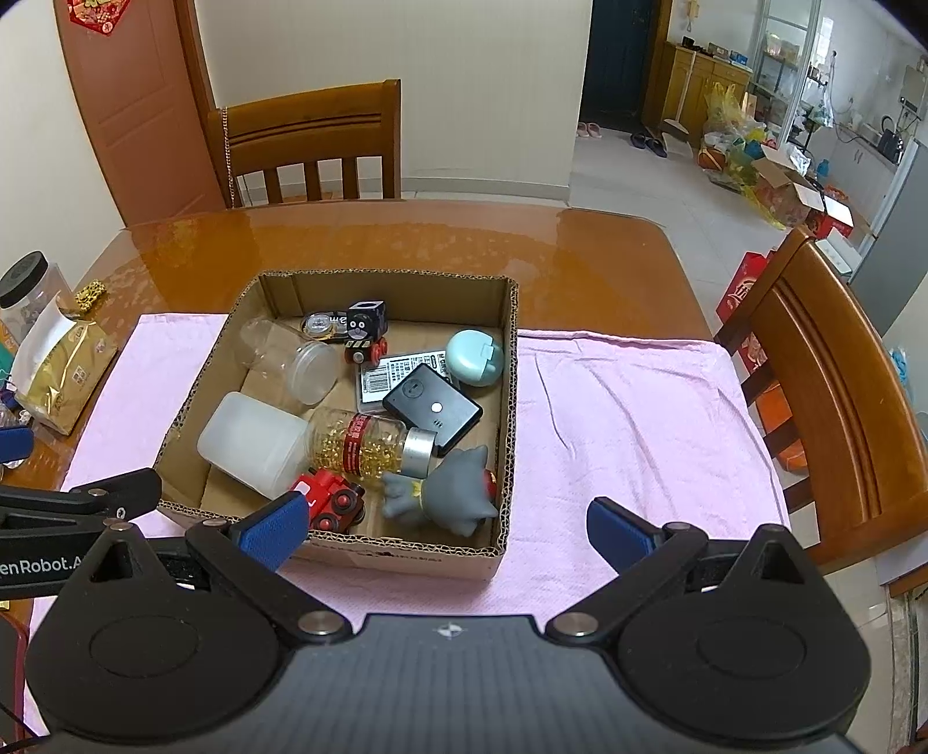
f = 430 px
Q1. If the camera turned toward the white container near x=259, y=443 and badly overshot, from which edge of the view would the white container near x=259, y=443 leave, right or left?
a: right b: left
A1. a

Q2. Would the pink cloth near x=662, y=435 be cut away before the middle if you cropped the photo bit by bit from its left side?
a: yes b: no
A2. b

